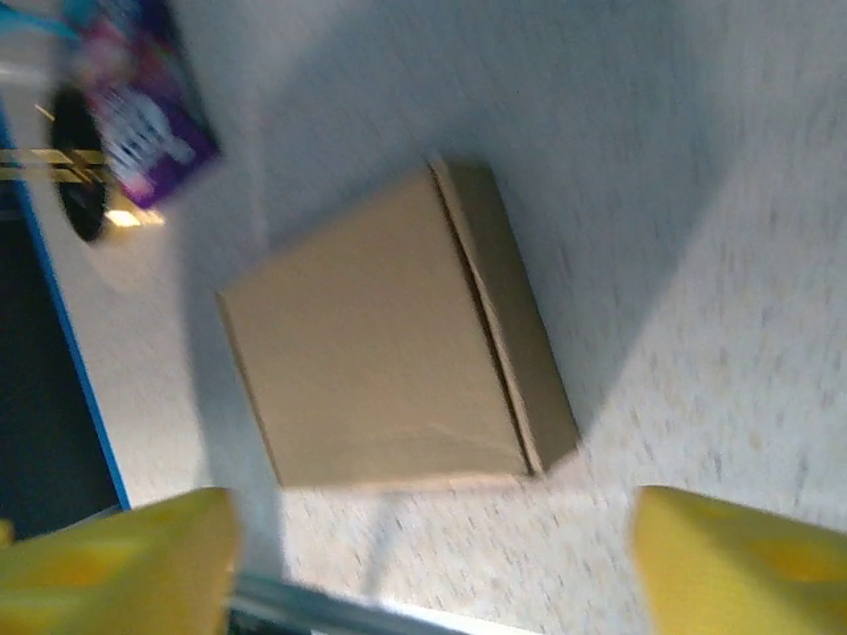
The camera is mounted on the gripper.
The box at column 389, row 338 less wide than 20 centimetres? Yes.
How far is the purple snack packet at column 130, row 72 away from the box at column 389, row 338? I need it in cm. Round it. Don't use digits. Thirty-one centimetres.
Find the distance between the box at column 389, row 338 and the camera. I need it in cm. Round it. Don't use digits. Twenty-five centimetres.
